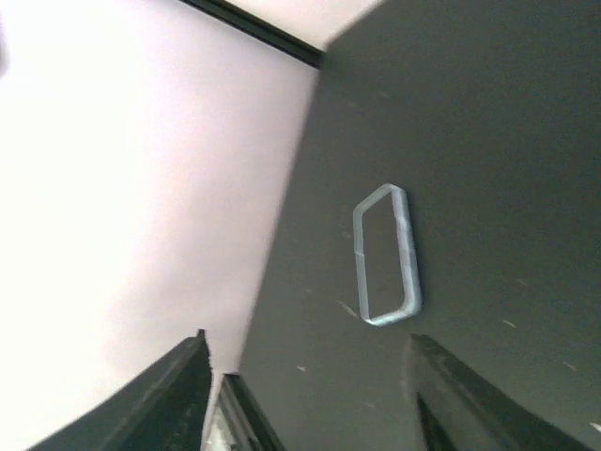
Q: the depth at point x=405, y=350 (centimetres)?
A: 36.0 cm
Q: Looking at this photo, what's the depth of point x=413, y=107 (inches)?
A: 17.7 in
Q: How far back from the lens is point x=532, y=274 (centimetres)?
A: 26.9 cm
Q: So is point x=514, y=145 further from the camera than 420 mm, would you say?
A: No
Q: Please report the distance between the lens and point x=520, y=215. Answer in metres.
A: 0.290 m
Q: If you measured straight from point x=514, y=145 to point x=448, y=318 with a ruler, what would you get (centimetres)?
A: 16.0 cm
